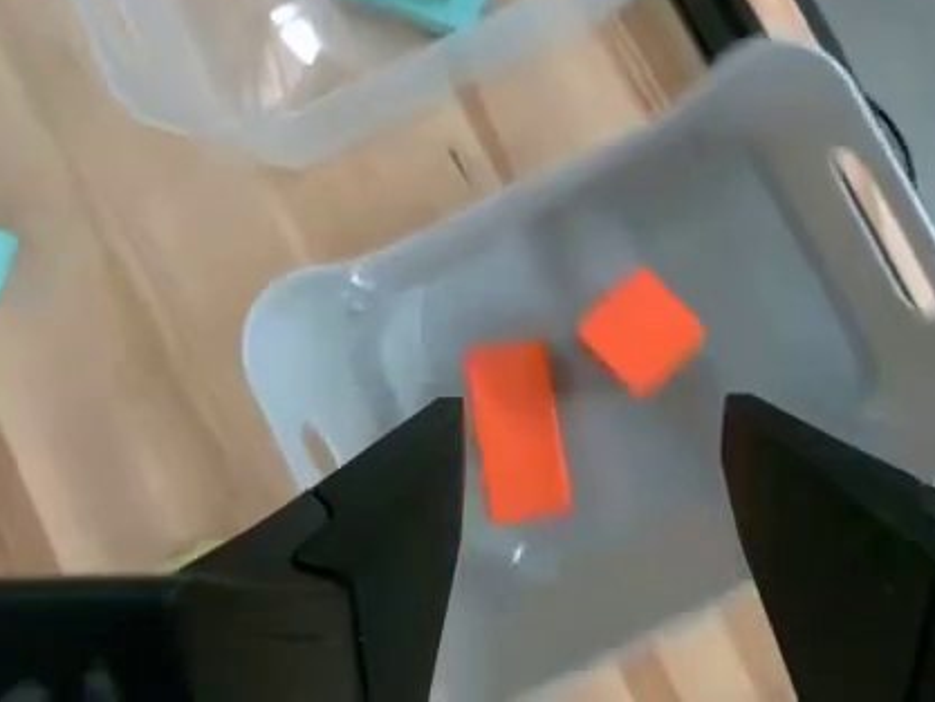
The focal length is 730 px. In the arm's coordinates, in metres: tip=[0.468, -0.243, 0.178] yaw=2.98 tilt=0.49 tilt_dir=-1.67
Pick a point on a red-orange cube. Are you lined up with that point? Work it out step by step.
Red-orange cube: at (642, 330)
Where the gripper would land: (577, 406)
Gap right in the image ≈ 0.019 m
Gap up in the image ≈ 0.024 m
Image right, in the arm's axes = (cos(yaw), sin(yaw)) = (cos(2.98), sin(2.98)) = (-0.987, 0.161)
Image up, in the arm's axes = (-sin(yaw), cos(yaw)) = (-0.161, -0.987)
Move = gap right × image right + gap up × image up = 0.019 × (-0.987, 0.161) + 0.024 × (-0.161, -0.987) = (-0.023, -0.021) m
Target = tip + move = (0.468, -0.243) + (-0.023, -0.021) = (0.445, -0.264) m
Distance to move = √((-0.023)² + (-0.021)²) = 0.031 m
Lined up (within 0.02 m)? 0.031 ≥ 0.02, so no
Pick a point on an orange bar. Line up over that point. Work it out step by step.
Orange bar: at (512, 409)
Where the gripper would land: (577, 406)
Gap right in the image ≈ -0.023 m
Gap up in the image ≈ 0.000 m
Image right, in the arm's axes = (cos(yaw), sin(yaw)) = (cos(2.98), sin(2.98)) = (-0.987, 0.161)
Image up, in the arm's axes = (-sin(yaw), cos(yaw)) = (-0.161, -0.987)
Move = gap right × image right + gap up × image up = -0.023 × (-0.987, 0.161) + 0.000 × (-0.161, -0.987) = (0.023, -0.004) m
Target = tip + move = (0.468, -0.243) + (0.023, -0.004) = (0.491, -0.247) m
Distance to move = √(0.023² + (-0.004)²) = 0.023 m
Lined up already (within 0.02 m)? 0.023 ≥ 0.02, so no
